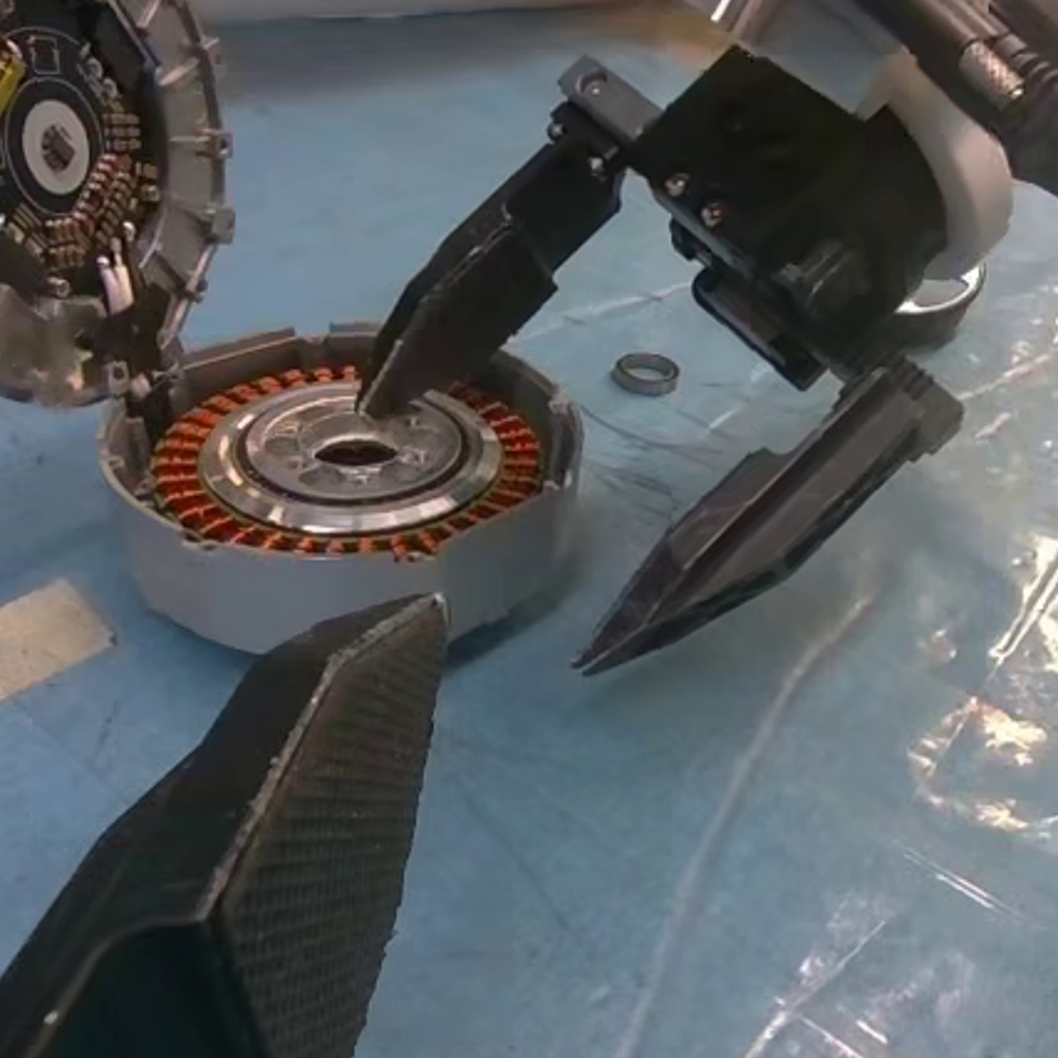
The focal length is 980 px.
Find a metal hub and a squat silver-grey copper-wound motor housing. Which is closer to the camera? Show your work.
Metal hub: at (293, 462), depth ≈ 19.1 cm
Squat silver-grey copper-wound motor housing: at (53, 132), depth ≈ 16.5 cm
Depths: 16.5 < 19.1
Answer: squat silver-grey copper-wound motor housing
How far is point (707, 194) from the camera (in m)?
0.18
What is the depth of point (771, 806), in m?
0.18
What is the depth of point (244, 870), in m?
0.06
